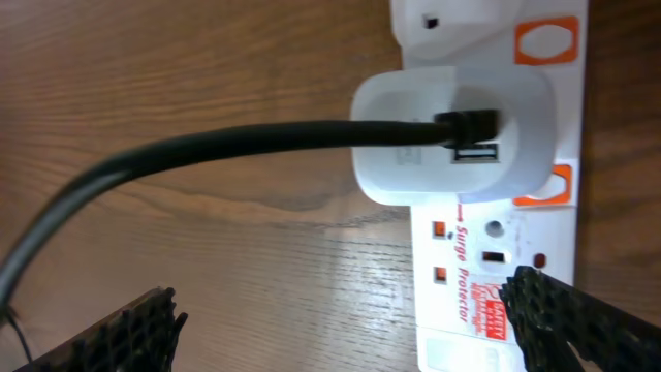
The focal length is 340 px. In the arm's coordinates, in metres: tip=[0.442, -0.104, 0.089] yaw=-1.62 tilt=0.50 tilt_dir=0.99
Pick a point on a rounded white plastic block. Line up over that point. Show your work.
Rounded white plastic block: pixel (439, 26)
Where the gripper would land: (406, 218)
Error right in the picture ≈ 0.017 m
Error up in the picture ≈ 0.090 m
Picture right, in the arm's axes = (cos(yaw), sin(yaw)) = (cos(-1.62), sin(-1.62)) = (-0.049, -0.999)
Picture up, in the arm's axes = (-sin(yaw), cos(yaw)) = (0.999, -0.049)
Move = error right × picture right + error up × picture up = 0.017 × (-0.049, -0.999) + 0.090 × (0.999, -0.049) = (0.089, -0.021) m
Target = tip + move = (0.442, -0.104) + (0.089, -0.021) = (0.531, -0.125) m
Distance to move = √(0.089² + (-0.021)²) = 0.091 m
Lined up to begin with (within 0.02 m)? 0.091 ≥ 0.02, so no
